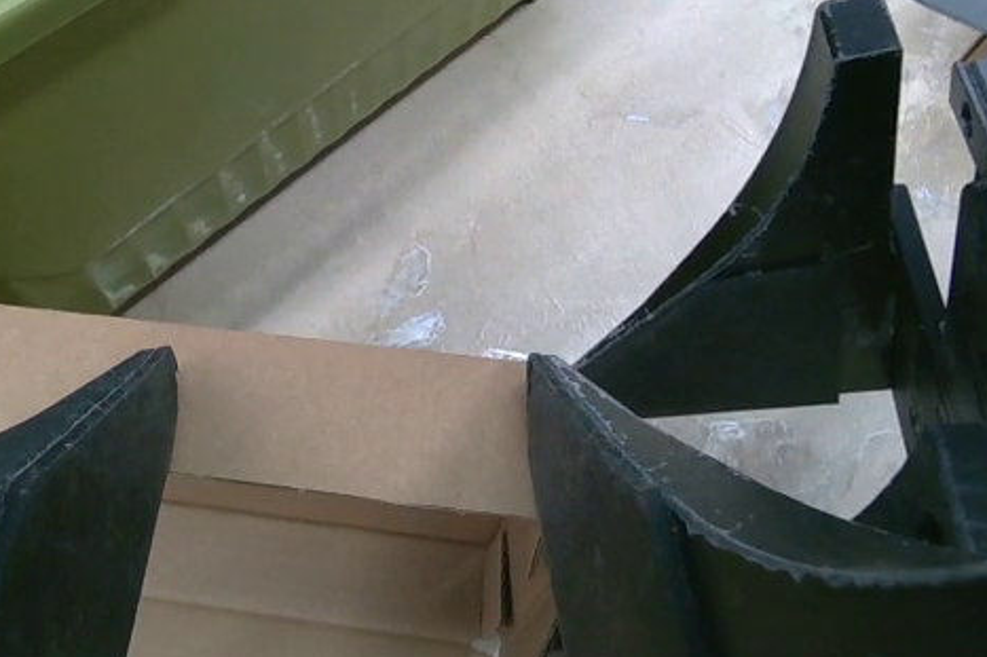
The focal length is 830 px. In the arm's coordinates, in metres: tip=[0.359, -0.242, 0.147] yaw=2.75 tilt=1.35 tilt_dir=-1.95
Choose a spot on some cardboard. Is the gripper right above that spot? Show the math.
Cardboard: pixel (345, 537)
Spot straight below the gripper: (351, 383)
Offset right in the picture ≈ -0.013 m
Offset up in the picture ≈ -0.007 m
Picture right, in the arm's axes = (cos(yaw), sin(yaw)) = (cos(2.75), sin(2.75)) = (-0.924, 0.382)
Picture up, in the arm's axes = (-sin(yaw), cos(yaw)) = (-0.382, -0.924)
Move = offset right · picture right + offset up · picture up = -0.013 · (-0.924, 0.382) + (-0.007) · (-0.382, -0.924) = (0.015, 0.002) m
Target = tip + move = (0.359, -0.242) + (0.015, 0.002) = (0.374, -0.240) m
Length of the move = √(0.015² + 0.002²) = 0.015 m
Lined up (within 0.02 m)? 0.015 < 0.02, so yes
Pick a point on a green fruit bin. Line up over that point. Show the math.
Green fruit bin: pixel (49, 140)
Spot straight below the gripper: (351, 383)
Offset right in the picture ≈ -0.073 m
Offset up in the picture ≈ 0.062 m
Picture right, in the arm's axes = (cos(yaw), sin(yaw)) = (cos(2.75), sin(2.75)) = (-0.924, 0.382)
Picture up, in the arm's axes = (-sin(yaw), cos(yaw)) = (-0.382, -0.924)
Move = offset right · picture right + offset up · picture up = -0.073 · (-0.924, 0.382) + 0.062 · (-0.382, -0.924) = (0.044, -0.085) m
Target = tip + move = (0.359, -0.242) + (0.044, -0.085) = (0.403, -0.327) m
Length of the move = √(0.044² + (-0.085)²) = 0.096 m
Already lined up (within 0.02 m)? 0.096 ≥ 0.02, so no
